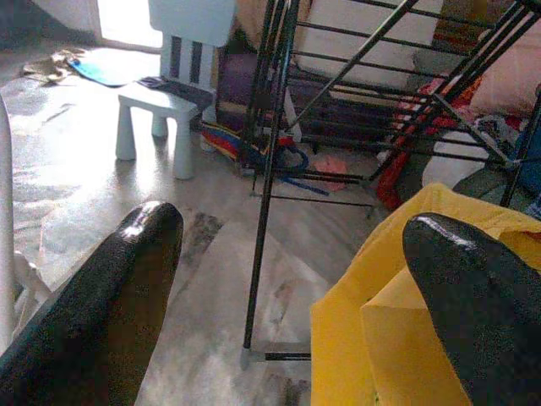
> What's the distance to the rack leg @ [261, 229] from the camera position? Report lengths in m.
About 0.695 m
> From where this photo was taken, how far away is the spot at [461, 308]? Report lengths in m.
About 0.074 m
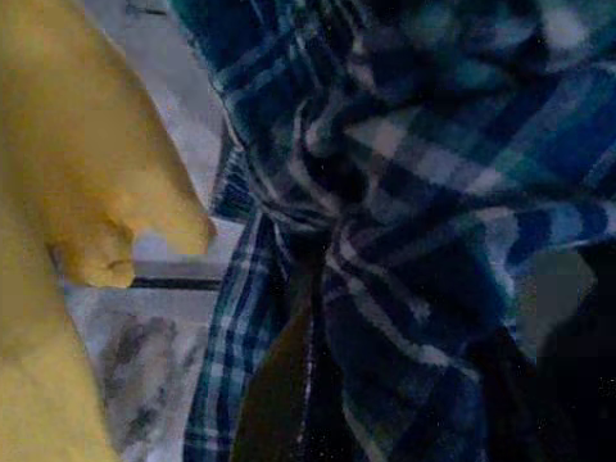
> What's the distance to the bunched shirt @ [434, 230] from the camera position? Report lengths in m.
About 0.061 m
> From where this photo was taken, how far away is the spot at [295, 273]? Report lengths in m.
About 0.110 m
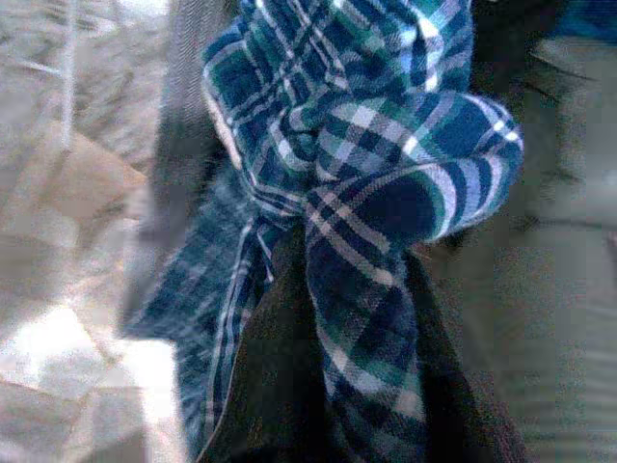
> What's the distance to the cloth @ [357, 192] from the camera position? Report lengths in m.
About 0.063 m
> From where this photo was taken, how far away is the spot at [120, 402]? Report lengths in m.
About 0.692 m
